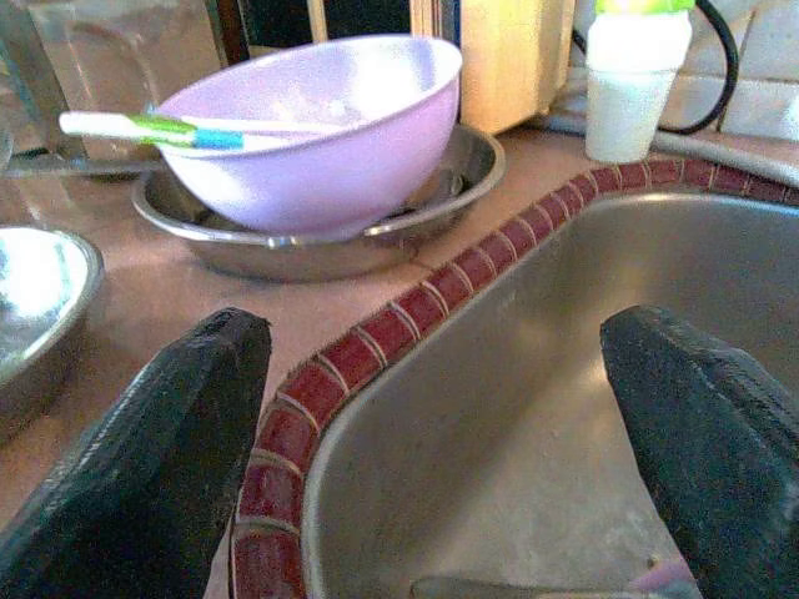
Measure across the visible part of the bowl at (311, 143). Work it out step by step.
Physical size ≈ 12.2 cm
Endpoints: (171, 169), (454, 118)
Size in the image = √((454 - 171)² + (169 - 118)²) = 288 px
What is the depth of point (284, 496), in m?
0.137
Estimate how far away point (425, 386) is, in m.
0.208
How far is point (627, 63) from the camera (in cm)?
27.4
